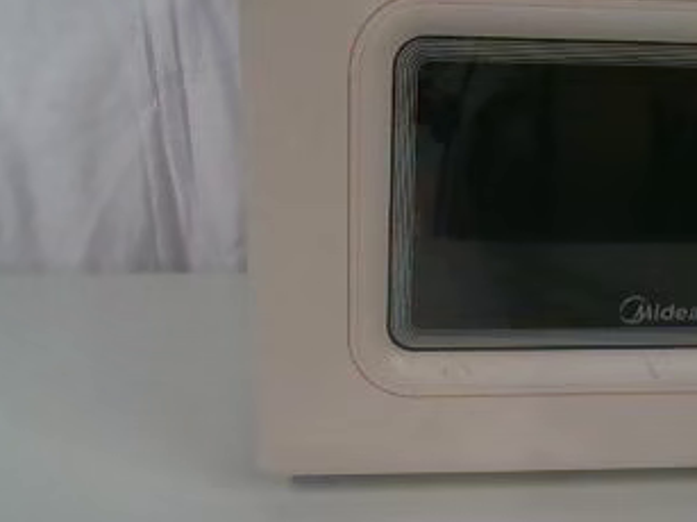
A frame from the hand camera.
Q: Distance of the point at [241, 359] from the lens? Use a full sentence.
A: From where the picture was taken, the point at [241, 359] is about 51.6 cm away.
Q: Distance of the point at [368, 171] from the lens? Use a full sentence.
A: From where the picture was taken, the point at [368, 171] is about 33.3 cm away.
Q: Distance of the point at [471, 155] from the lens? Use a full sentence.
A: From where the picture was taken, the point at [471, 155] is about 33.5 cm away.
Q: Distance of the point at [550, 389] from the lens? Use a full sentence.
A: From where the picture was taken, the point at [550, 389] is about 36.8 cm away.
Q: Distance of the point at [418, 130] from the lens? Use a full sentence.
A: From where the picture was taken, the point at [418, 130] is about 33.0 cm away.
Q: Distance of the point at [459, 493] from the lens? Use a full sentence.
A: From where the picture was taken, the point at [459, 493] is about 39.2 cm away.
